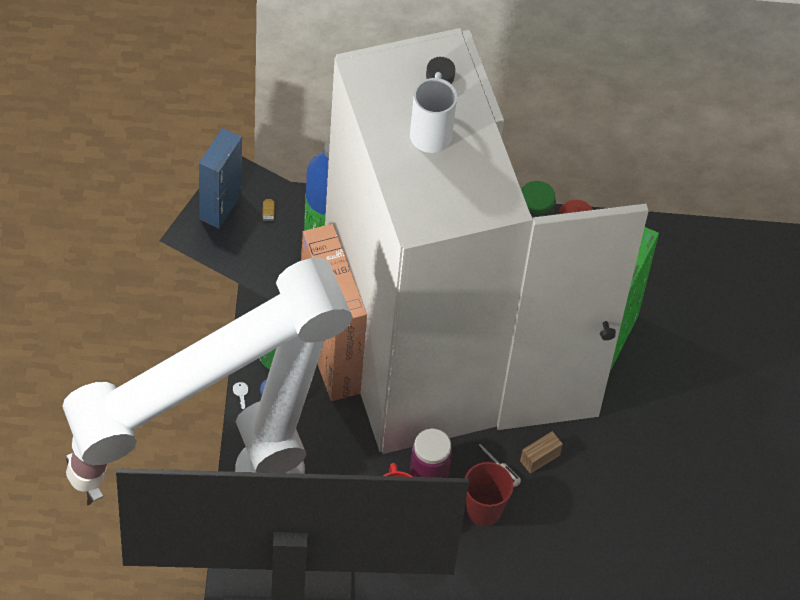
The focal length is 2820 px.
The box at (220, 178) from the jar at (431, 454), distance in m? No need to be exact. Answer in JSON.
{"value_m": 0.6}
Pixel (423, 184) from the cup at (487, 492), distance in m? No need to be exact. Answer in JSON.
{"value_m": 0.7}
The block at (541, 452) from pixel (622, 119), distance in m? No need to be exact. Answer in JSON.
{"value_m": 0.8}
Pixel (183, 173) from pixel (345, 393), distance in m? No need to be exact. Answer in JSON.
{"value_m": 1.5}
